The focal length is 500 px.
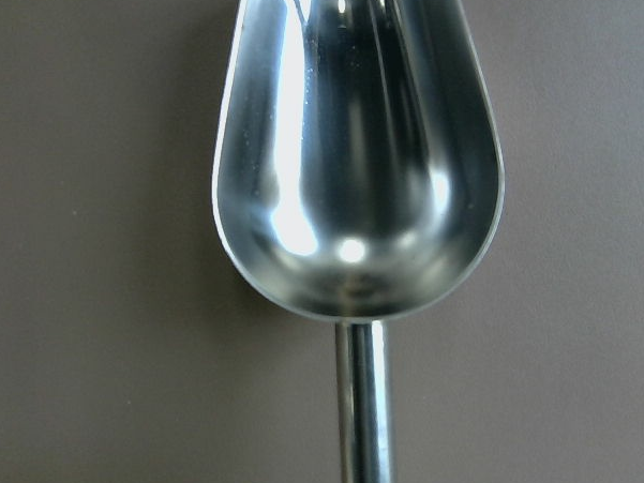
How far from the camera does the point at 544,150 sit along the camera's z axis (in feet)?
0.662

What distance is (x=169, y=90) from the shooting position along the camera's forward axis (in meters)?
0.207

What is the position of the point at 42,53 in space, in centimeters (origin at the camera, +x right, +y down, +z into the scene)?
(-11.8, -8.0, 20.8)

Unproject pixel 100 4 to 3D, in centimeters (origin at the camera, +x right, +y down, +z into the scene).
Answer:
(-9.2, -9.9, 20.6)

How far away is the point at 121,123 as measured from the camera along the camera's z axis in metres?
0.208

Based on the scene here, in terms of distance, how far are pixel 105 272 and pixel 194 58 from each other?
98 millimetres

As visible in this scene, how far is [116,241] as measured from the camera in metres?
0.211

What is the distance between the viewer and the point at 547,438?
20.9cm

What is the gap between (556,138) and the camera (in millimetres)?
201

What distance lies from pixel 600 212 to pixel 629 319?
0.152 ft

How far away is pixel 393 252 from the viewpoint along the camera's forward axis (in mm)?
193

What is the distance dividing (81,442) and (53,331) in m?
0.051

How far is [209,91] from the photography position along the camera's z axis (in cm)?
20.6

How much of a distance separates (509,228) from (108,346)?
177mm

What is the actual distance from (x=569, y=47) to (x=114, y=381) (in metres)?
0.236

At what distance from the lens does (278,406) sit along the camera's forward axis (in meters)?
0.213

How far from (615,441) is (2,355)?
0.872 feet

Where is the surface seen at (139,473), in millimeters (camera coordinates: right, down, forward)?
(-80, 102, 217)
